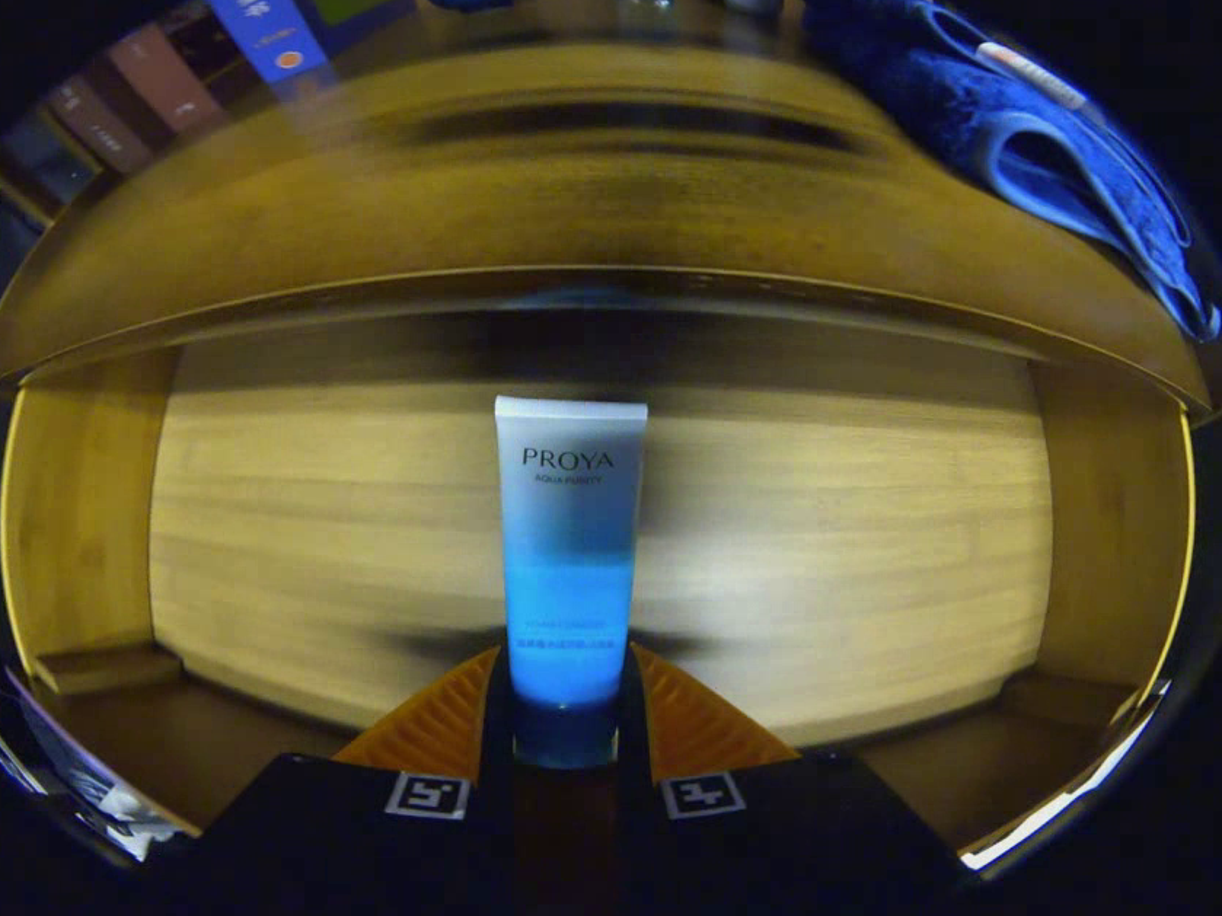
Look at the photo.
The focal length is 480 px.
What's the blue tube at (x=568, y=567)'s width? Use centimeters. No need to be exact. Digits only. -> 3
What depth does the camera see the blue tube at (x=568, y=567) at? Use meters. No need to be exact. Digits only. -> 0.11
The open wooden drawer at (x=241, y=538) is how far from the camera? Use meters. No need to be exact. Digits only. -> 0.19
